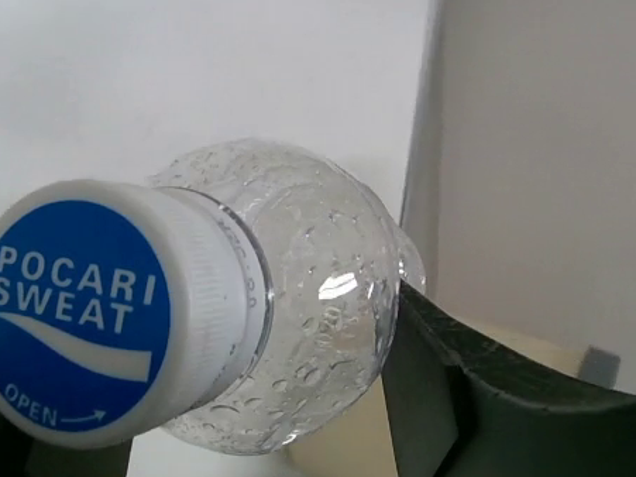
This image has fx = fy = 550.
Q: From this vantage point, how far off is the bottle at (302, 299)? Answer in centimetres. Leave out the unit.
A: 11.4
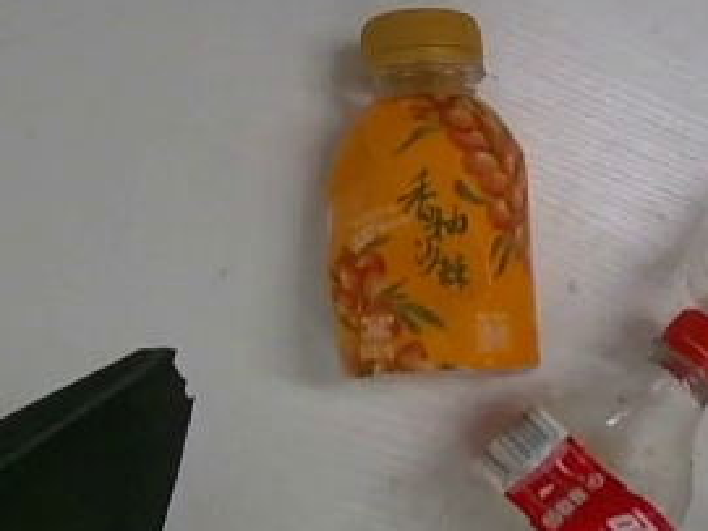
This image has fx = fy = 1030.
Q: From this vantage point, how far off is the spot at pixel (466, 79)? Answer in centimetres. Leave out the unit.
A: 32.5
